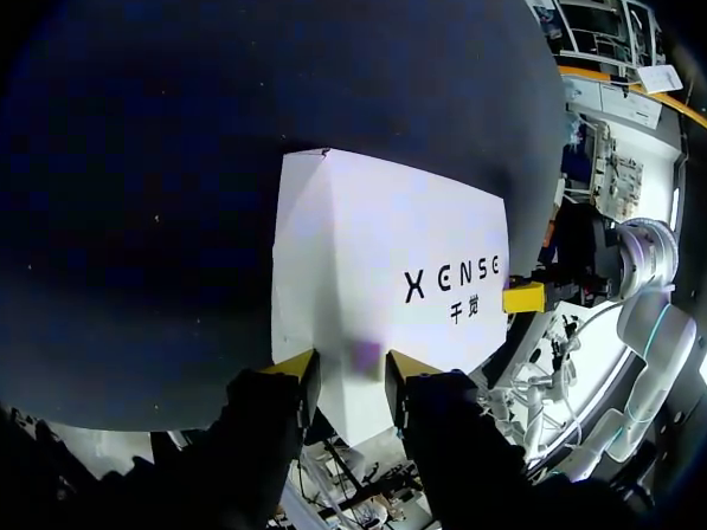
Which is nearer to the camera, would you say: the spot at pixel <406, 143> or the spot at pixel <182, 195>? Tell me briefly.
the spot at pixel <182, 195>
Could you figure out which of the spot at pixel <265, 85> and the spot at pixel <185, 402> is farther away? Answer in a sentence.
That would be the spot at pixel <185, 402>.
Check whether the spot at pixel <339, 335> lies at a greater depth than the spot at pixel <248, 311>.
no
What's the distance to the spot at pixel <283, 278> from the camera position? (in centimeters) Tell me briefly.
Estimated at 13.0 centimetres.
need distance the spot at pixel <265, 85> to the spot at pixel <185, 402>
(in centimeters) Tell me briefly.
21.9 centimetres
